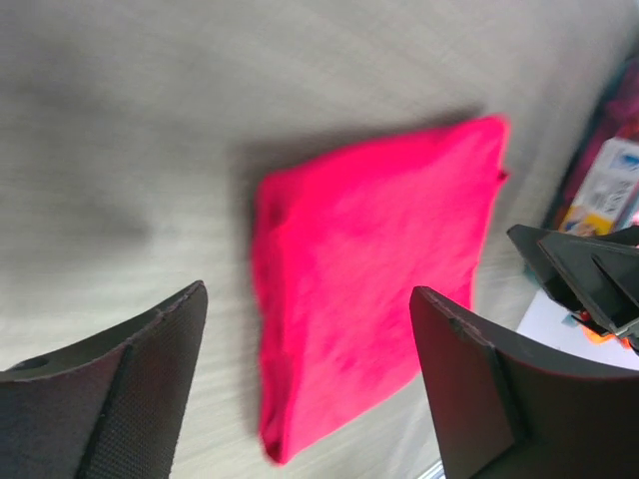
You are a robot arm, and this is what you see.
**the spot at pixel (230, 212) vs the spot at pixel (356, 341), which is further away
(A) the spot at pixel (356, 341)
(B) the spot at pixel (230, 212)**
(A) the spot at pixel (356, 341)

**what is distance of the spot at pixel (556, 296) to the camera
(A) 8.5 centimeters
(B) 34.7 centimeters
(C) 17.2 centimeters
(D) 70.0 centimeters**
(B) 34.7 centimeters

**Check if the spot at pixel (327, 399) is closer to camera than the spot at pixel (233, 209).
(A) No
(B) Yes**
(A) No

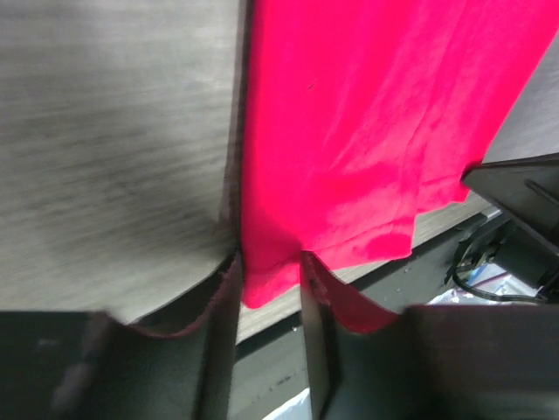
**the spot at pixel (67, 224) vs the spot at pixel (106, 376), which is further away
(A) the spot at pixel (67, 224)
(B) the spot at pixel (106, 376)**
(A) the spot at pixel (67, 224)

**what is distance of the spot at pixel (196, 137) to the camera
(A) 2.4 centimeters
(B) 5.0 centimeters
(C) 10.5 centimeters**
(C) 10.5 centimeters

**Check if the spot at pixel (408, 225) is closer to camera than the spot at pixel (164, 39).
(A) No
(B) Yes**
(A) No

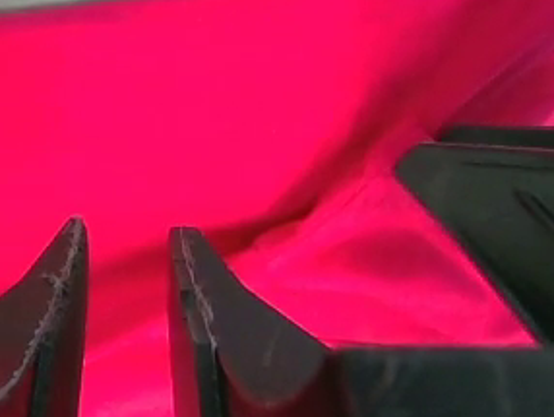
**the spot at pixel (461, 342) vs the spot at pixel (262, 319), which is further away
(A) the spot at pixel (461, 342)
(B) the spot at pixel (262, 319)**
(A) the spot at pixel (461, 342)

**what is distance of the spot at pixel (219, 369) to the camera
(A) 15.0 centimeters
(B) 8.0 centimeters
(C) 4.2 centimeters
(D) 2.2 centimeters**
(B) 8.0 centimeters

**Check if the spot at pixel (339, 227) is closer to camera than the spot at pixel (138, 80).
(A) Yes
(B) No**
(B) No

